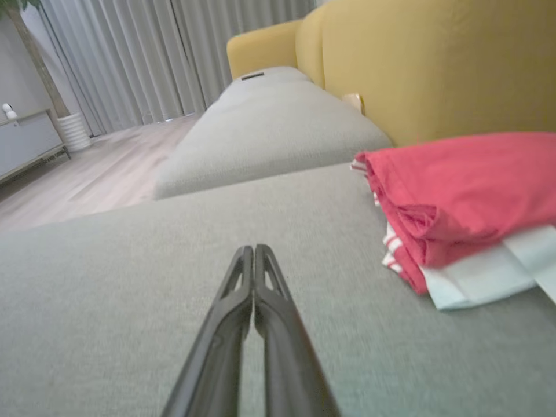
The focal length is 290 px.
Tell me which of point (x=404, y=252) and point (x=39, y=24) sits nearer to the lens.
A: point (x=404, y=252)
B: point (x=39, y=24)
A
Is point (x=319, y=65) or is point (x=194, y=300) the farther one from the camera?
A: point (x=319, y=65)
B: point (x=194, y=300)
A
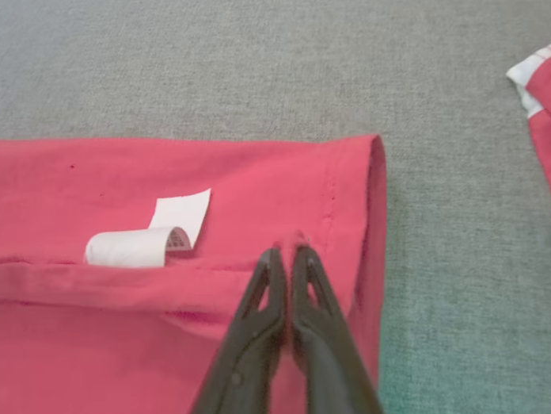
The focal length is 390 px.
Tell me which of the white label @ (x=147, y=241) and point (x=51, y=313) sits nearer to the lens.
A: the white label @ (x=147, y=241)
B: point (x=51, y=313)
A
Is point (x=450, y=289) or is point (x=138, y=141) the farther one from the camera?
A: point (x=138, y=141)
B: point (x=450, y=289)
A
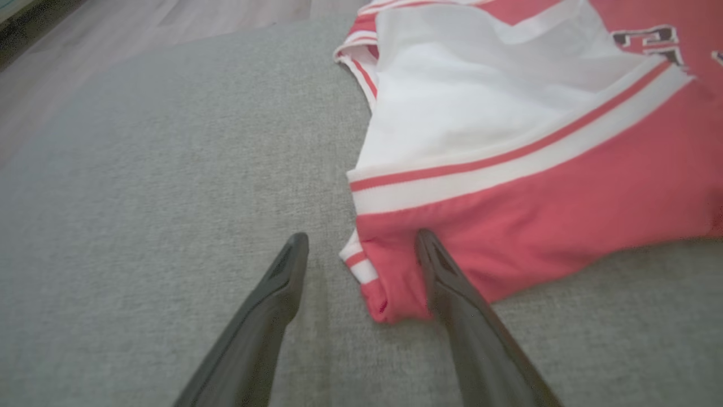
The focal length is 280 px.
Tell me which of the white sleeve panel @ (x=452, y=113) and the red hem @ (x=396, y=294) sits nearer to the lens.
A: the white sleeve panel
B: the red hem
B
Is point (x=582, y=44) or is point (x=124, y=318) the farther one from the camera?
A: point (x=124, y=318)
B: point (x=582, y=44)
B
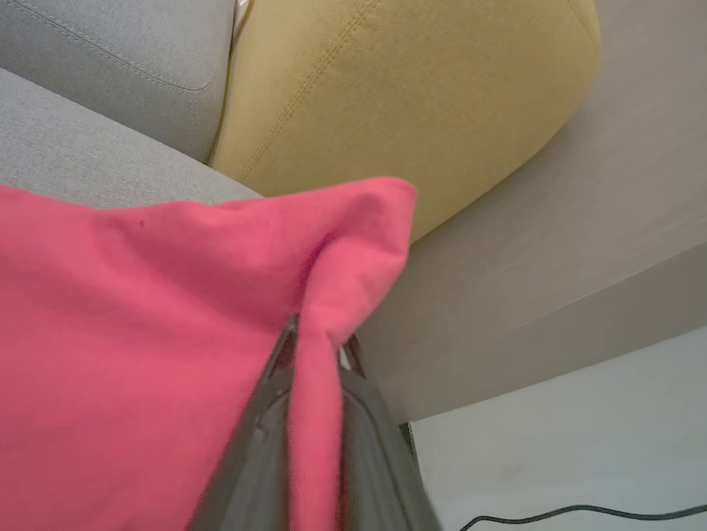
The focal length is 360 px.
Tell me which of point (x=456, y=46) and point (x=103, y=179) sits nearer to the lens.
A: point (x=456, y=46)
B: point (x=103, y=179)
B
Is point (x=159, y=108) or is point (x=353, y=51) the farther one from the camera?
A: point (x=159, y=108)
B: point (x=353, y=51)
A
